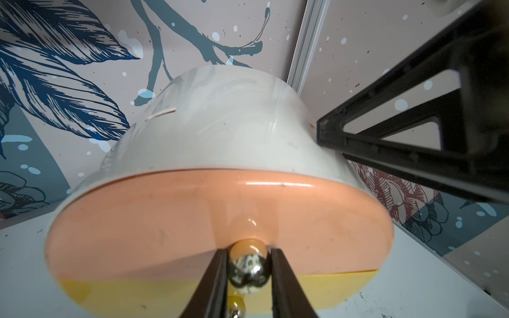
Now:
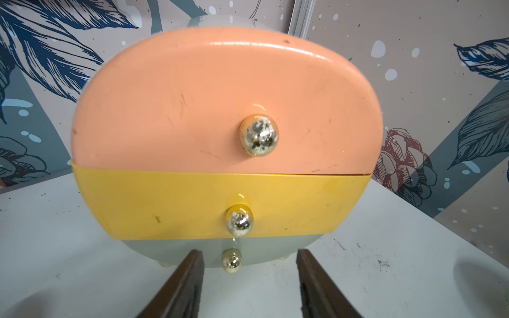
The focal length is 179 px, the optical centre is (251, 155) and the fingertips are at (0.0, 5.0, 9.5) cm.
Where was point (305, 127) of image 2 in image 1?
[304, 245]
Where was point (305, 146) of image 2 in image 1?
[304, 257]
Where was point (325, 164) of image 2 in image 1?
[326, 267]
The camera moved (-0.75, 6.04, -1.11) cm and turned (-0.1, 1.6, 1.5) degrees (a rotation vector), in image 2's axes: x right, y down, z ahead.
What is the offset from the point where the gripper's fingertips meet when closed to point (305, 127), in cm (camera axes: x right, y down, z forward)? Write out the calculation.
Match in image 1: (304, 245)
Lens distortion: small
Corrected for the turn = (304, 245) rotated by (0.1, -1.6, -1.5) degrees = (301, 243)
Disparity in y = 243 − 127 = 116 px
Pixels from centre = 243 − 155 = 88 px
Depth = (focal length × move down − pixels from centre × move ahead) ÷ disparity = (179 × 6.04 − 88 × (-1.11)) ÷ 116 = (1081.16 − (-97.68)) ÷ 116 = 1178.84 ÷ 116 = 10.2 cm
Right of the camera = (x − centre x) × depth ÷ focal length = (305 − 251) × 10.2 ÷ 179 = 3.1 cm
Down from the camera = (y − centre y) × depth ÷ focal length = (127 − 155) × 10.2 ÷ 179 = -1.6 cm
Offset = (right, down, depth) − fingertips = (3.1, -1.6, 10.2) − (0.0, 5.0, 9.5) = (3.1, -6.6, 0.7) cm
Between the fingers? no
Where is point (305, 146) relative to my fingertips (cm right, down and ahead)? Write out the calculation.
Match in image 1: (304, 257)
Lens distortion: small
Corrected for the turn = (304, 257) rotated by (0.1, -1.6, -1.5) degrees = (301, 254)
Disparity in y = 254 − 146 = 108 px
Pixels from centre = 254 − 155 = 99 px
Depth = (focal length × move down − pixels from centre × move ahead) ÷ disparity = (179 × 6.04 − 99 × (-1.11)) ÷ 108 = (1081.16 − (-109.89)) ÷ 108 = 1191.05 ÷ 108 = 11.0 cm
Right of the camera = (x − centre x) × depth ÷ focal length = (305 − 251) × 11.0 ÷ 179 = 3.3 cm
Down from the camera = (y − centre y) × depth ÷ focal length = (146 − 155) × 11.0 ÷ 179 = -0.6 cm
Offset = (right, down, depth) − fingertips = (3.3, -0.6, 11.0) − (0.0, 5.0, 9.5) = (3.3, -5.6, 1.5) cm
Between the fingers? no
